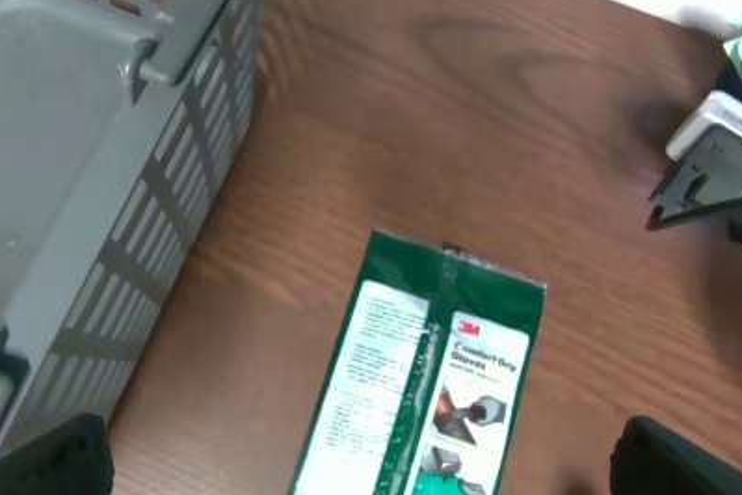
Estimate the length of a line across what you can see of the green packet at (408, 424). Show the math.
Actual size ~ 13.3 cm
Edge pixels: (322, 397), (505, 455)
Apparent size = sqrt((505 - 322)**2 + (455 - 397)**2) = 192 px
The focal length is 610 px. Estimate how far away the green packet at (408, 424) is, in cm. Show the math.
Distance from the camera = focal length * actual size / apparent size = 610 * 13.3 / 192 = 42.3 cm
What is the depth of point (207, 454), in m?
0.410
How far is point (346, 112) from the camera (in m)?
0.484
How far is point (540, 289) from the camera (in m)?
0.460
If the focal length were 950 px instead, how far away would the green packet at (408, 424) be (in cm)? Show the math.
Distance from the camera = focal length * actual size / apparent size = 950 * 13.3 / 192 = 65.8 cm
